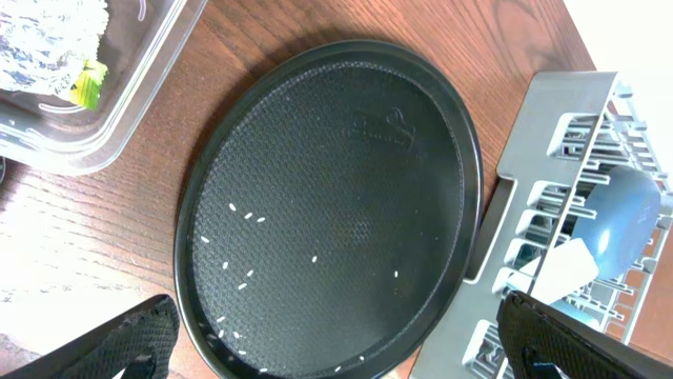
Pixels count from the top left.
<question>How far into the scene is the rack @ 547,137, counting from the camera, in millimeters?</question>
<answer>443 millimetres.</answer>
<question>how far away is the foil @ 47,38 from the camera in this shot
I need it in millimeters.</question>
<answer>183 millimetres.</answer>
<question>How far does the point at 273,19 lie from the point of view of this shot, in millimeters?</question>
<answer>269 millimetres.</answer>
<question>The point at 422,25 and the point at 261,273: which is further from the camera?</question>
<answer>The point at 422,25.</answer>
<question>Let me know how far beyond the point at 357,117 the point at 599,117 sits along the viewing direction. I need it in millimeters.</question>
<answer>82 millimetres.</answer>
<question>What distance is the point at 610,87 from the camera at, in millimeters?</question>
<answer>412 millimetres.</answer>
